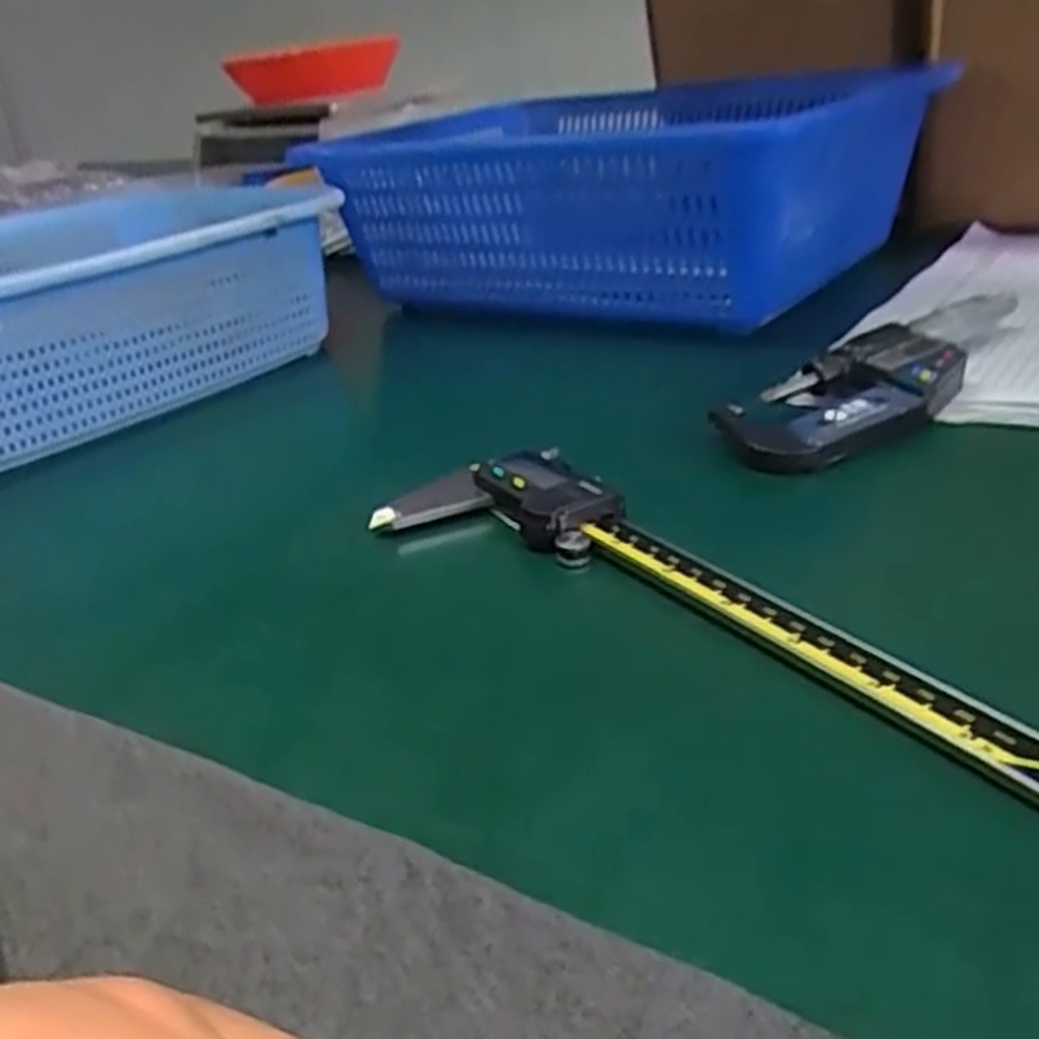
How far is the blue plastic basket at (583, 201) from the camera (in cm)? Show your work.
Edges: (287, 153), (931, 97)
True size ≈ 39.8 cm
Size in the image = sqrt((931 - 287)^2 + (153 - 97)^2) = 646 px
Focal length ≈ 980 px
Depth = focal length * true size / size in the image = 980 * 39.8 / 646 = 60.4 cm
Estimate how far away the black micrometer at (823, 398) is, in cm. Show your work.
Edges: (737, 457), (959, 346)
True size ≈ 9.9 cm
Size in the image = sqrt((959 - 737)^2 + (457 - 346)^2) = 248 px
Depth = focal length * true size / size in the image = 980 * 9.9 / 248 = 39.1 cm
